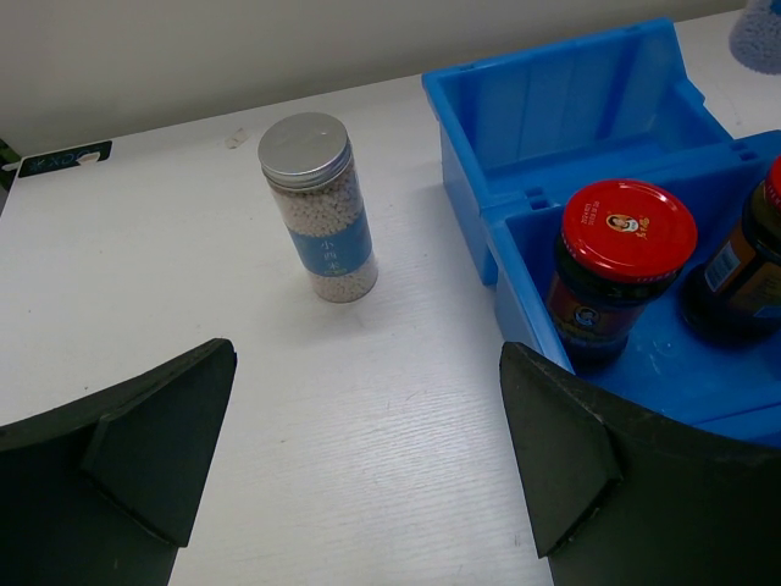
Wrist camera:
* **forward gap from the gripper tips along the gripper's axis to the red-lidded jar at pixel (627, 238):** 4 in.
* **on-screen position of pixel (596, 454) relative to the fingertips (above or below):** Below.
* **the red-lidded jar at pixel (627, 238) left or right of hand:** Right.
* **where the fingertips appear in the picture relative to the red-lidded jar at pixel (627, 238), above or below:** Below.
